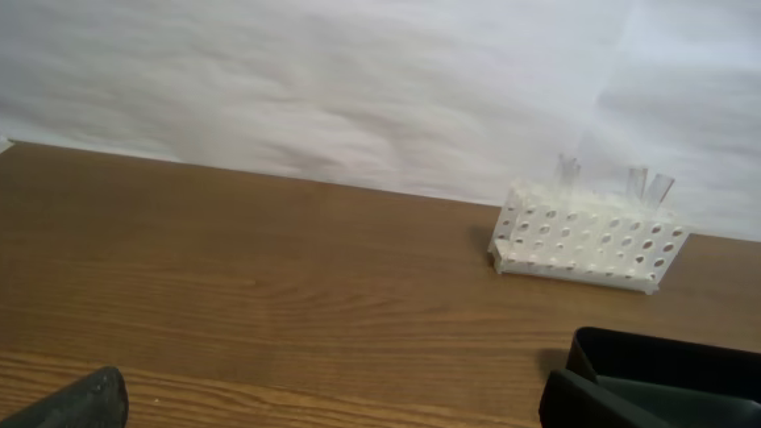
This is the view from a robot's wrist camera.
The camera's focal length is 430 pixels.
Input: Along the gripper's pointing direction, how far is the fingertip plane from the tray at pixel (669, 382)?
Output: 20.6 cm
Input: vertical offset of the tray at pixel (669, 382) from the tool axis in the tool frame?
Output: down by 18.9 cm
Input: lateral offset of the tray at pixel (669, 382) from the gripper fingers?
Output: right by 26.8 cm
